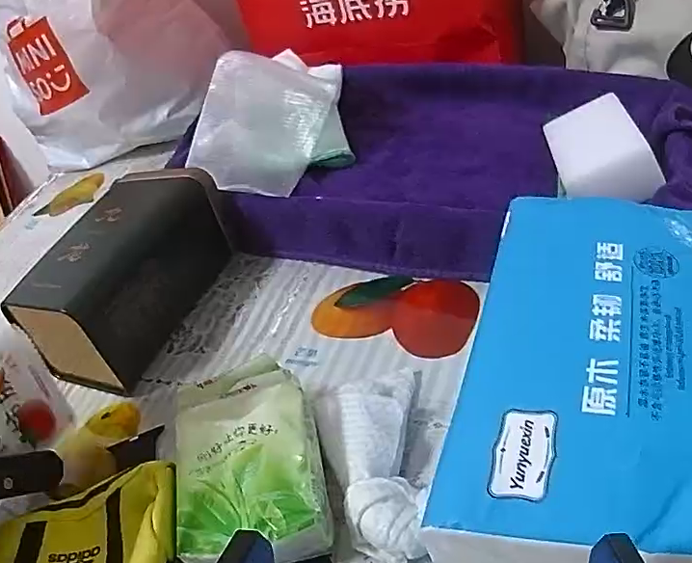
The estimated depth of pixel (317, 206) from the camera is 31.8 cm.
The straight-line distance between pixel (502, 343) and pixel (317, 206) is 16.3 cm.
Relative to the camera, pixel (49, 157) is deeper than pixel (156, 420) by 32.9 cm.
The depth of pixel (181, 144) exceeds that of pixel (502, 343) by 26.4 cm.
